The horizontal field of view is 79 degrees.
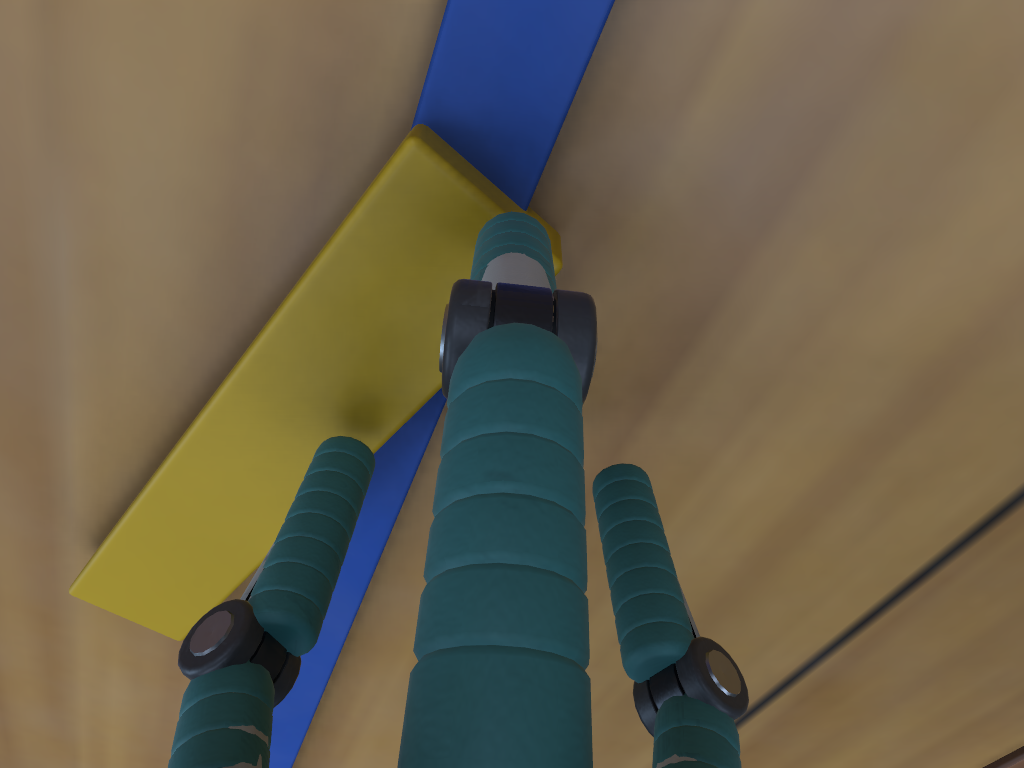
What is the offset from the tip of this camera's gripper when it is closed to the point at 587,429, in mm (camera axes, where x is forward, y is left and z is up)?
(46, -26, -3)

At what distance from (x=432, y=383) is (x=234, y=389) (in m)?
0.048

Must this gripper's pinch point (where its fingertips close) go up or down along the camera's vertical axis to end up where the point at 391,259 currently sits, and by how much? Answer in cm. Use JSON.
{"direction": "up", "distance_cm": 3.6}

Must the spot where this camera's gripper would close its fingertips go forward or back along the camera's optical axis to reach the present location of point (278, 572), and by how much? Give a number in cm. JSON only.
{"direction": "back", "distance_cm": 1.8}

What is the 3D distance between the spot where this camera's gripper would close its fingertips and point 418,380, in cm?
2.6

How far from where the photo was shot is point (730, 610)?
0.730 feet

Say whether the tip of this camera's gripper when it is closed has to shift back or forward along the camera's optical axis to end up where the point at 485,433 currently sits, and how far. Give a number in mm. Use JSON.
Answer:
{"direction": "back", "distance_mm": 75}

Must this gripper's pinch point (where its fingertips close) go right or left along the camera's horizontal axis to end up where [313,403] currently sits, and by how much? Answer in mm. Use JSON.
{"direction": "left", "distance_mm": 44}

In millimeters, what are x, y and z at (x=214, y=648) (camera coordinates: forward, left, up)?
(101, 48, -43)

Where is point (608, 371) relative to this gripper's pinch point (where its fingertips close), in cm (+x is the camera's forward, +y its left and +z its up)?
(3.5, -3.0, 1.4)

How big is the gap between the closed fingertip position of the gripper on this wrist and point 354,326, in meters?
0.039

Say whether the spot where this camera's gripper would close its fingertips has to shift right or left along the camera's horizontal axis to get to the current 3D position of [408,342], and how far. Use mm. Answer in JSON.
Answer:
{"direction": "left", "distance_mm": 19}

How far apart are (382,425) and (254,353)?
3.4 centimetres

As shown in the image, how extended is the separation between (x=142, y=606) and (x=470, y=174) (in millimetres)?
178

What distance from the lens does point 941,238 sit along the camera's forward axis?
5.55 inches

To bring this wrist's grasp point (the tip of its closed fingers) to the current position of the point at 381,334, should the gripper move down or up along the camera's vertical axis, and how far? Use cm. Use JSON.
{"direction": "up", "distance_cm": 2.1}

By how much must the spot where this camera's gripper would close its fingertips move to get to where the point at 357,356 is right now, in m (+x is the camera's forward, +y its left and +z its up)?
(0.013, 0.031, 0.017)

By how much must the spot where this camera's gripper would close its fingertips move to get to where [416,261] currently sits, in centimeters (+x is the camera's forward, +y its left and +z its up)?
(-0.1, 1.6, 3.6)

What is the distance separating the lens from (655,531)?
5.15 inches

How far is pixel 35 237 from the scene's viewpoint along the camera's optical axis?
14.9 centimetres
